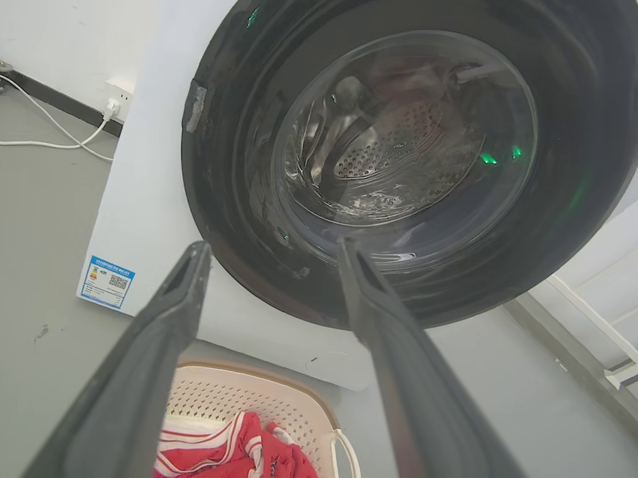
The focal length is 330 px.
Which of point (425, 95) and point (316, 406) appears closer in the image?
point (425, 95)

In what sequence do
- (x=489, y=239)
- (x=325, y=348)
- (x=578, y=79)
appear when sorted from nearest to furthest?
(x=578, y=79)
(x=489, y=239)
(x=325, y=348)

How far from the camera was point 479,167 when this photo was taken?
1.433 feet

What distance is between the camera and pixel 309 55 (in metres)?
0.309

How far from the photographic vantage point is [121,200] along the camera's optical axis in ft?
1.325

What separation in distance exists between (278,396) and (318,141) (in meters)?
0.399

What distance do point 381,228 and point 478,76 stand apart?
0.779ft

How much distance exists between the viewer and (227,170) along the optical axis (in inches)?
14.12

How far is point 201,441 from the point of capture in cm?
49.3

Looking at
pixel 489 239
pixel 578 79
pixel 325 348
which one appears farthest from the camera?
pixel 325 348

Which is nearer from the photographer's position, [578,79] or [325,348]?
[578,79]

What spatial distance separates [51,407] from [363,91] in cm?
60.9

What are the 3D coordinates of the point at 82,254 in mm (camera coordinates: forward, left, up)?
(616, 486, -33)

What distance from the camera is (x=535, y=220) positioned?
0.425 meters

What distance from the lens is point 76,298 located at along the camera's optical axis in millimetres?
553

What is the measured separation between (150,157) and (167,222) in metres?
0.098

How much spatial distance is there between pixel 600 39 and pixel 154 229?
52.8 centimetres

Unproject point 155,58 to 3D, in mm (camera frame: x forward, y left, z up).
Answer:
(300, 162, 180)

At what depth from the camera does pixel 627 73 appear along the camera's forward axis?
12.29 inches

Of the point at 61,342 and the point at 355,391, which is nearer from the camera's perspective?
the point at 61,342

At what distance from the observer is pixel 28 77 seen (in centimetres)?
82.8

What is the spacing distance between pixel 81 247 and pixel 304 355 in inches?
20.15

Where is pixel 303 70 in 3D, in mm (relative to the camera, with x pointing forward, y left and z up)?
(319, 16, 168)
